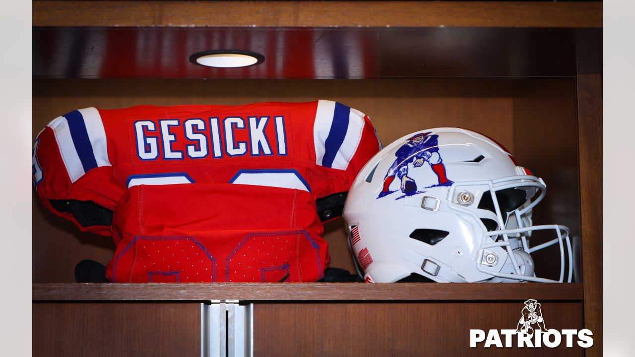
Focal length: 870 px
Not the length, the width: how wide is the white football helmet at (448, 211)?
A: 0.11 m
B: 0.51 m
C: 0.23 m
D: 0.05 m
C: 0.23 m
The wood shelf at (307, 290) — how long is it?
A: 0.76 m
B: 2.60 m
C: 1.40 m
A: 0.76 m
Next, the distance between the jersey nameplate at (210, 137) and the red football jersey at (198, 151).
A: 0.06 m
B: 0.03 m
B: 0.03 m
How long is the white football helmet at (448, 211) at its longest point?
A: 0.34 m
B: 0.65 m
A: 0.34 m
